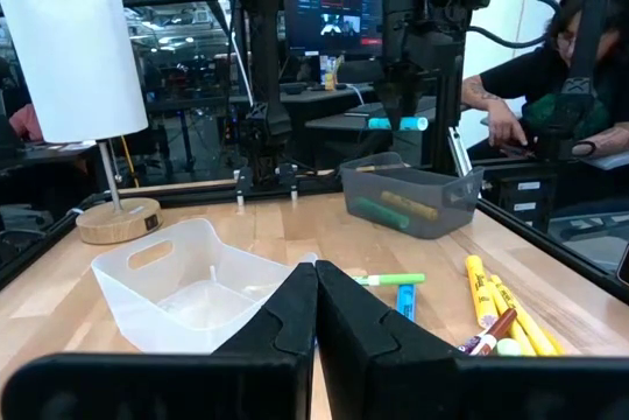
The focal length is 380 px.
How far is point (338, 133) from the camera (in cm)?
117.0
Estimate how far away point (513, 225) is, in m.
0.57
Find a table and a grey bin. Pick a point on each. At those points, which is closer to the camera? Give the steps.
Table: at (535, 280), depth ~ 43.2 cm
Grey bin: at (409, 198), depth ~ 54.4 cm
Compare the depths: 43.2 < 54.4
Closer: table
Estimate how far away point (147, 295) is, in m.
0.41
